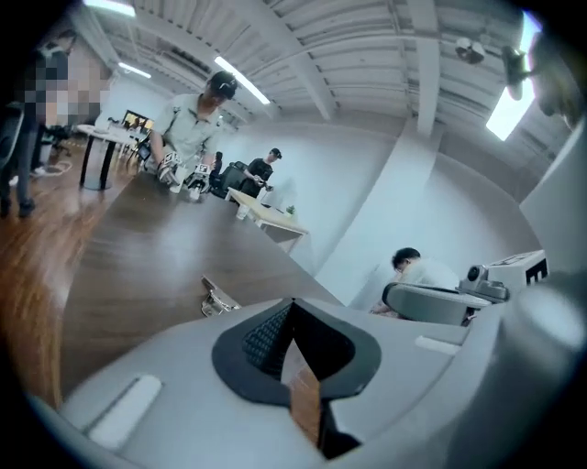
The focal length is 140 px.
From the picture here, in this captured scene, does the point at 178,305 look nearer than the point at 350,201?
Yes

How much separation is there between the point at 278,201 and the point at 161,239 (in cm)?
234.5

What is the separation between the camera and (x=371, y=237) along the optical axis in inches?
59.21

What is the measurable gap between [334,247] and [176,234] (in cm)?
180.7

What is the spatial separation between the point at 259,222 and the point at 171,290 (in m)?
1.149

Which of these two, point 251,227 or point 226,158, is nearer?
point 251,227

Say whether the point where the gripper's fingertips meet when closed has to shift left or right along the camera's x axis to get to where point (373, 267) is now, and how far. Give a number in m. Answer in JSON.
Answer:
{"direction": "right", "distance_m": 0.949}

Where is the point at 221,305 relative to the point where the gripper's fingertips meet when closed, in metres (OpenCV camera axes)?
(-0.165, 0.113, 0.161)

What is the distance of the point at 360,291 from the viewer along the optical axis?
4.880 feet

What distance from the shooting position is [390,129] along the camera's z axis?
152.8 centimetres

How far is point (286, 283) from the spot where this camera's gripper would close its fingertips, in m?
0.431

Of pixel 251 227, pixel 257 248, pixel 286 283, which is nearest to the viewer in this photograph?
pixel 286 283

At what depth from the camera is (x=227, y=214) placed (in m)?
0.841

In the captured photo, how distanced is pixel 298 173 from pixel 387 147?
1513 mm

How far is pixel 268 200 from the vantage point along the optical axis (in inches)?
108.09

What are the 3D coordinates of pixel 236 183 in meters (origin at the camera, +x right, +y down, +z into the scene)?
(-1.270, -1.108, 2.985)

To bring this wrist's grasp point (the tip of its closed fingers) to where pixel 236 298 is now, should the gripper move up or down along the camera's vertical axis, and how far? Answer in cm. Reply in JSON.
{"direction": "down", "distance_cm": 11.9}

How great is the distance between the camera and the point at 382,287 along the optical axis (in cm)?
136.2

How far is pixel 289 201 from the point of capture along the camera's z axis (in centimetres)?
244.6

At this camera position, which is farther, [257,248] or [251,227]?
[251,227]

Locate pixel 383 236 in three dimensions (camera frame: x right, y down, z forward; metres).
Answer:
(1.068, 0.061, 1.429)

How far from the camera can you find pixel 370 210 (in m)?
1.544

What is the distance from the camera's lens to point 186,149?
2.452ft

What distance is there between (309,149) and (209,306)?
2744mm

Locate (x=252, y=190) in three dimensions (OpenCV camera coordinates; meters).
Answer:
(-0.691, -0.746, 2.383)

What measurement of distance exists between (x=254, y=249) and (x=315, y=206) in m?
1.677

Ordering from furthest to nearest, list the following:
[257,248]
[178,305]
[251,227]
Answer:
1. [251,227]
2. [257,248]
3. [178,305]
